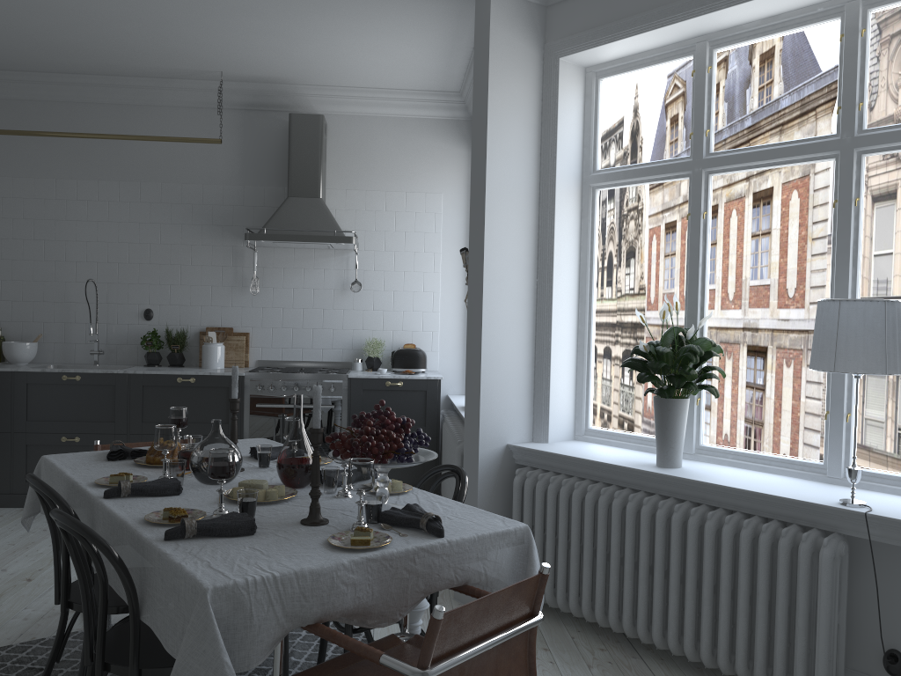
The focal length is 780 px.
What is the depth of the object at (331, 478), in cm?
285.3
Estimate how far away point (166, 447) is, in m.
2.935
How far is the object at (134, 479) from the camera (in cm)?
293.1
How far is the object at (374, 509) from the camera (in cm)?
245.6
